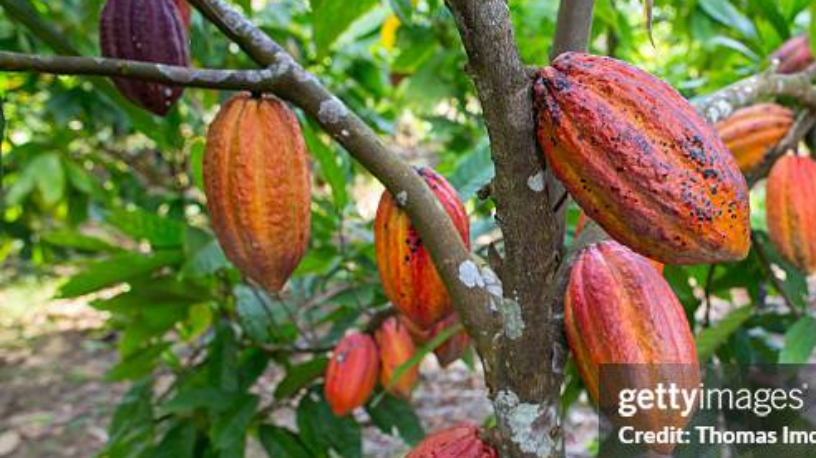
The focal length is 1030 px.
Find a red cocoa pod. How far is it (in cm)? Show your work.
Location: (641, 161)
Edge pixels: (543, 68), (742, 258)
Size in pixels = √((742 − 543)² + (258 − 68)²) = 275 px
True size ≈ 21.0 cm
Distance from the camera = focal length × true size / size in pixels = 1030 × 21.0 / 275 = 78.7 cm
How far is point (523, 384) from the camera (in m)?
0.863
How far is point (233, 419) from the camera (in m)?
1.384
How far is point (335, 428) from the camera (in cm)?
146.1
